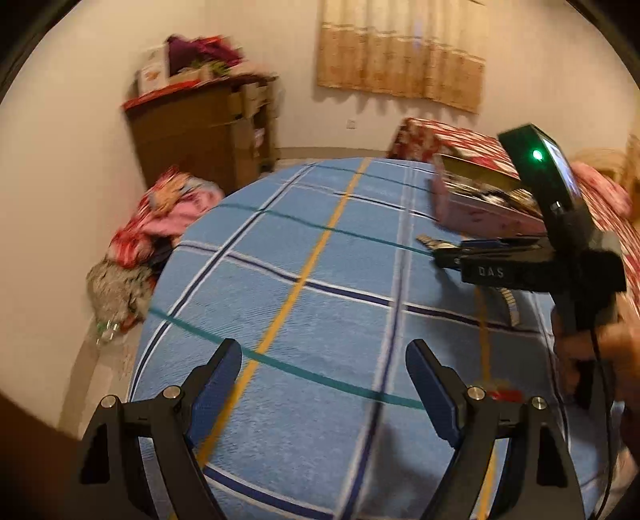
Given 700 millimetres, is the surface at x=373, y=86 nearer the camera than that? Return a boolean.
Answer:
false
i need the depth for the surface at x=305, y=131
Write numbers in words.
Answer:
one thousand nine hundred twenty millimetres
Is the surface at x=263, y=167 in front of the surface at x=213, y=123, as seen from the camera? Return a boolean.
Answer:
false
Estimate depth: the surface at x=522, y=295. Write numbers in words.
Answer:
one hundred ninety-three millimetres
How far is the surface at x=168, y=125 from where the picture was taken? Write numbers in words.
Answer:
eight hundred eleven millimetres
